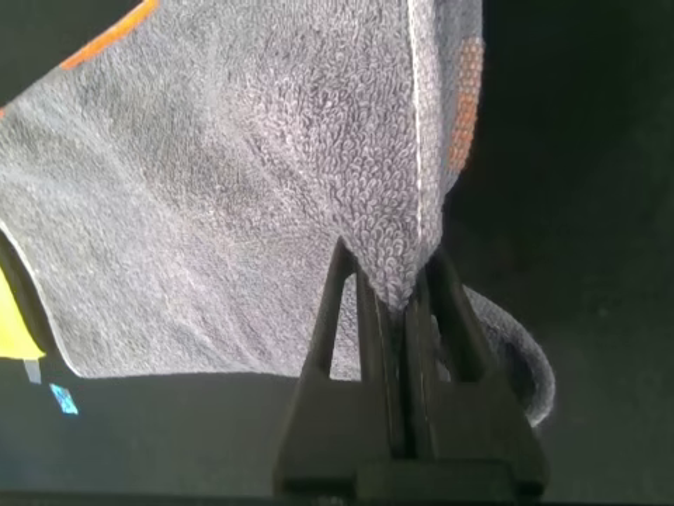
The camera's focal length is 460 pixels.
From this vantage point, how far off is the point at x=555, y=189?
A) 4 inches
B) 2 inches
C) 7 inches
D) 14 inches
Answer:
C
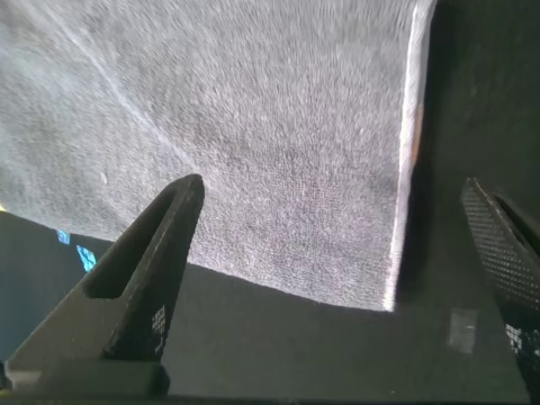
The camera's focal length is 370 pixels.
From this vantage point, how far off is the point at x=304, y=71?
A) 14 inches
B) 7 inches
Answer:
B
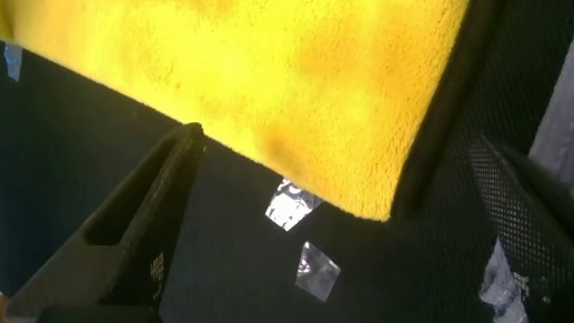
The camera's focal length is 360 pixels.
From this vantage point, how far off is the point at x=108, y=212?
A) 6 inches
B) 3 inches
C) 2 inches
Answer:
B
